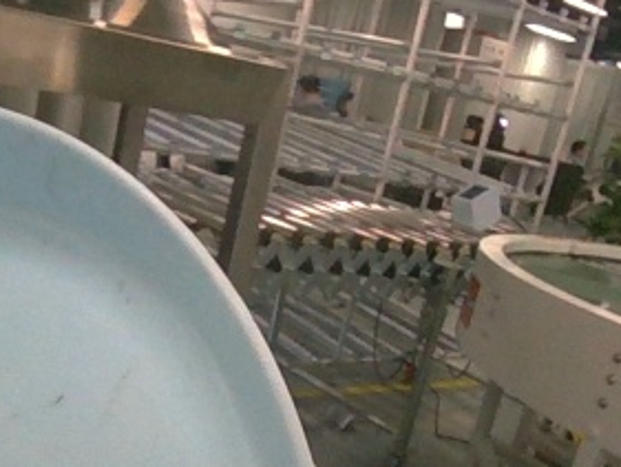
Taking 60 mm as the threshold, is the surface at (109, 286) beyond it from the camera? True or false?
true
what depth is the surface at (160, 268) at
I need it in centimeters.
~11.8 cm
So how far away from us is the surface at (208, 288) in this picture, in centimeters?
~10.8 cm
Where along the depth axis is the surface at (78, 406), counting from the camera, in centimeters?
~12.1 cm
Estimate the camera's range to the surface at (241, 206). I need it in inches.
~48.4 in
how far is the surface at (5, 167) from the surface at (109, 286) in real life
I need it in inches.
~0.9 in
